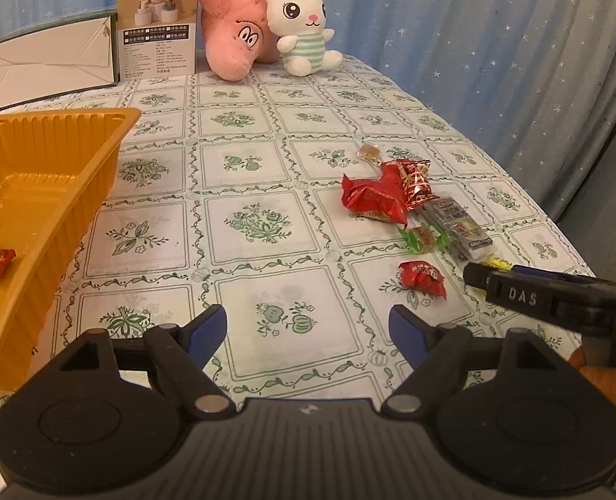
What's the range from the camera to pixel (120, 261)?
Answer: 0.218 m
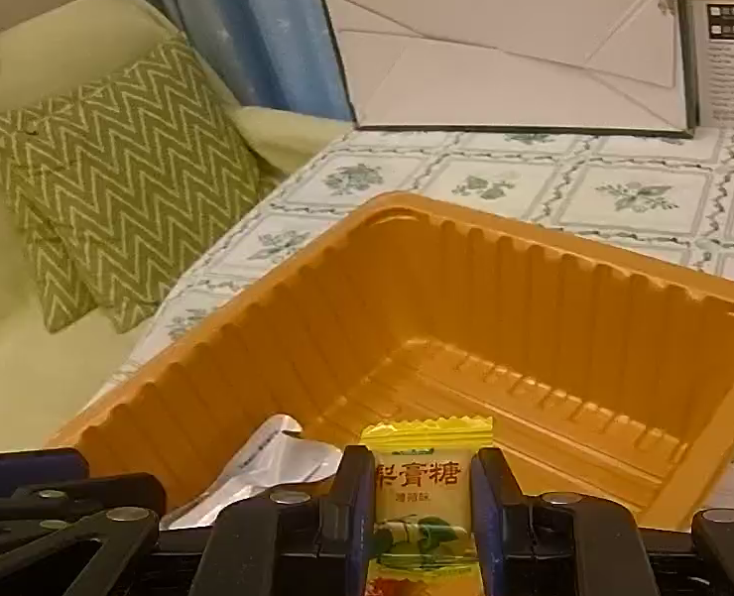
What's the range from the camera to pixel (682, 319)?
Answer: 0.259 m
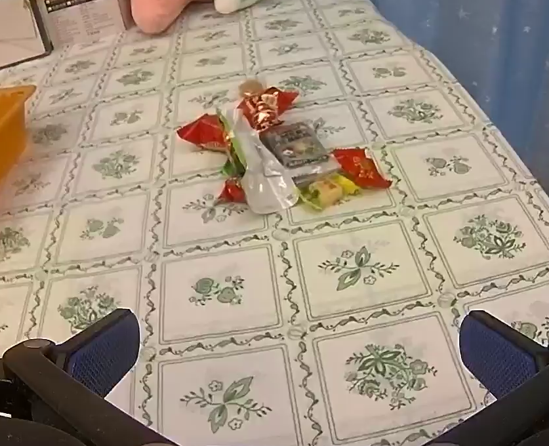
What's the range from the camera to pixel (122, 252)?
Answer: 0.388 m
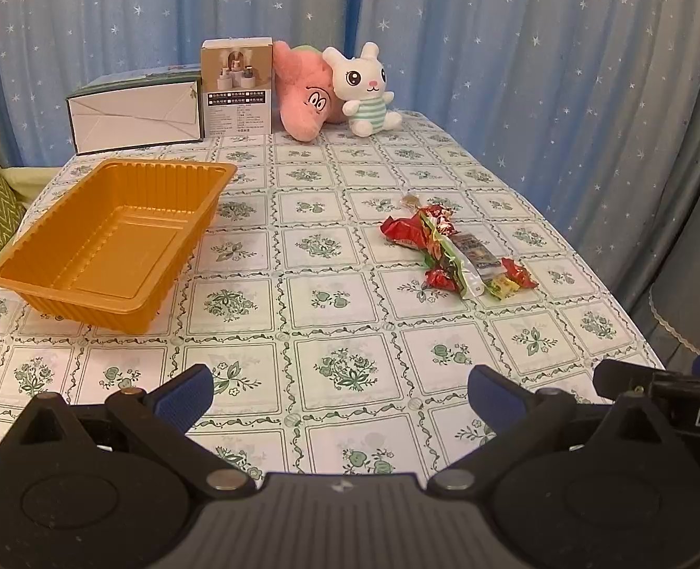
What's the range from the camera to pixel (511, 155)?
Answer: 1.013 m
